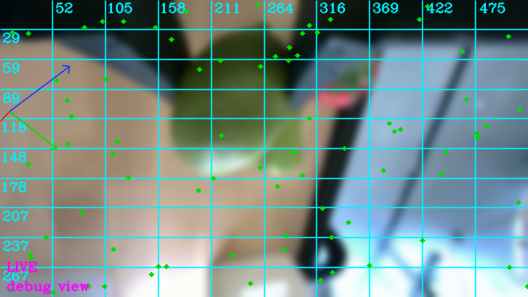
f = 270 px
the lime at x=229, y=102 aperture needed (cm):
3.7
